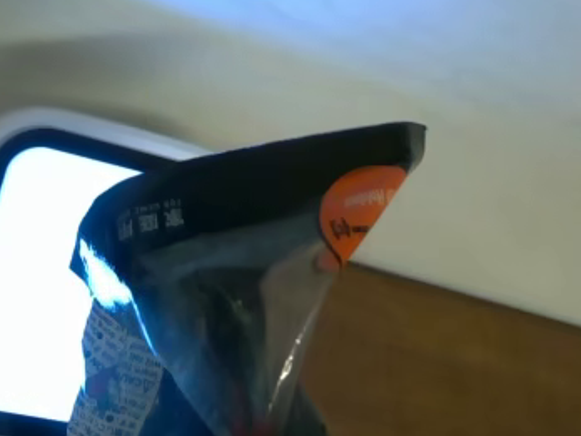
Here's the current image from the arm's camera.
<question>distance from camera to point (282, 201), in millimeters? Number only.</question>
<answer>91</answer>
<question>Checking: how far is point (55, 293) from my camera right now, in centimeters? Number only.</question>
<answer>15.2</answer>
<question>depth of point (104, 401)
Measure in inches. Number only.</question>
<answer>4.1</answer>
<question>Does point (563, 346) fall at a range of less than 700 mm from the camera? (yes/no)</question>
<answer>yes</answer>
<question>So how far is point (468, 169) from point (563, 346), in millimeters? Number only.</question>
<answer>151</answer>
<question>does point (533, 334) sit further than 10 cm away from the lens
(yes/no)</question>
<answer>yes</answer>
